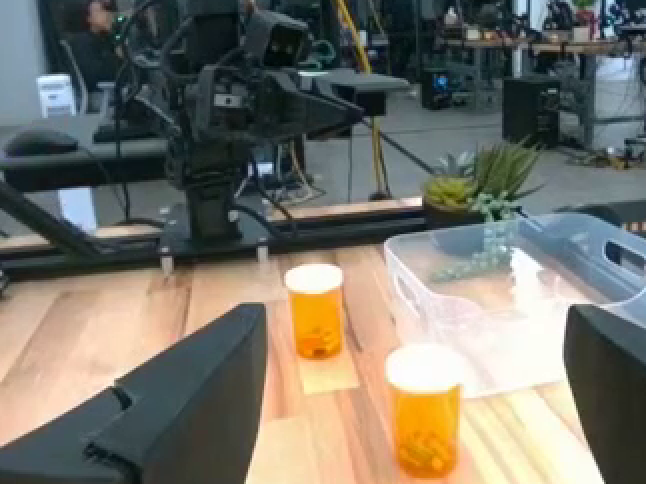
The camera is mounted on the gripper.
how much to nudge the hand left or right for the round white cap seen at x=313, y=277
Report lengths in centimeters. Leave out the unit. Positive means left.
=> 5.1
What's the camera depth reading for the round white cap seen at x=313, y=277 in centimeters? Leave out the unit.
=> 51.5
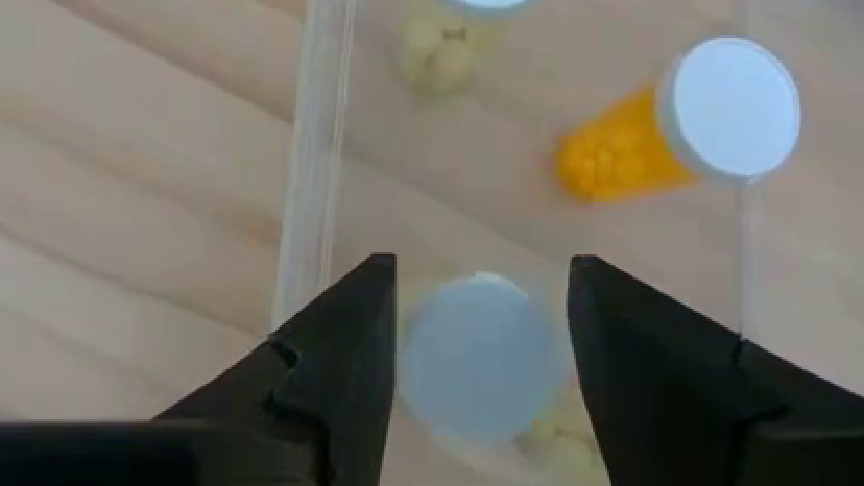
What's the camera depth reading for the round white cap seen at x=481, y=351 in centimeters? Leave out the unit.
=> 9.9
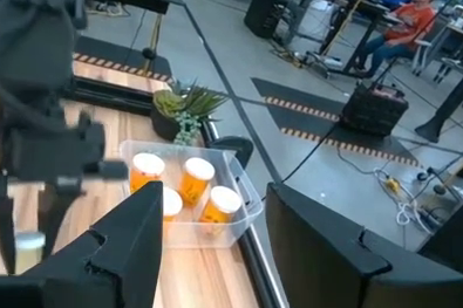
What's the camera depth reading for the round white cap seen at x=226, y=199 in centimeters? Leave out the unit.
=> 54.0
